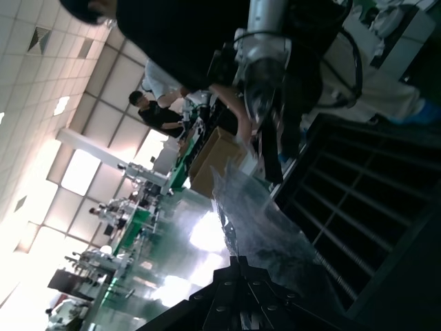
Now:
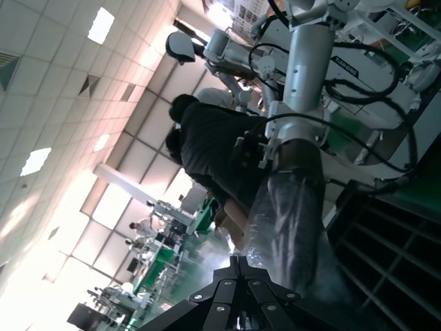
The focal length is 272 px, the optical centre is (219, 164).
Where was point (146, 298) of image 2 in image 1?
[126, 259]
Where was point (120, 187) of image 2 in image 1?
[88, 153]
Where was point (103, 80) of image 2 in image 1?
[54, 34]
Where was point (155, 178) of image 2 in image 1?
[124, 141]
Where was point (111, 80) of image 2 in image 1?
[64, 34]
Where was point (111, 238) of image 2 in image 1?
[83, 204]
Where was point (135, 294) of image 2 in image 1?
[114, 256]
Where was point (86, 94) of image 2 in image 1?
[37, 51]
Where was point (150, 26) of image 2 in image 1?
out of view
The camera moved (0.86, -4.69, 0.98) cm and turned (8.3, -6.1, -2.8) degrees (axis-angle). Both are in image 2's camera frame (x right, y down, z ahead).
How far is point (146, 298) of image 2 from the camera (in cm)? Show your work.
Same point in image 1: (126, 259)
Lens distortion: small
With the camera's turn undone = (126, 259) rotated by (-8.3, 6.1, 2.8) degrees = (147, 298)
Shift in x = 147 - 146 = 1 px, too small to triangulate
Estimated depth ≈ 665.1 cm
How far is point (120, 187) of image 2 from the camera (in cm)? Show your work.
Same point in image 1: (88, 153)
Lens distortion: small
With the camera's turn undone = (88, 153) rotated by (-8.3, 6.1, 2.8) degrees = (121, 187)
Shift in x = 121 - 120 = 1 px, too small to triangulate
Estimated depth ≈ 720.0 cm
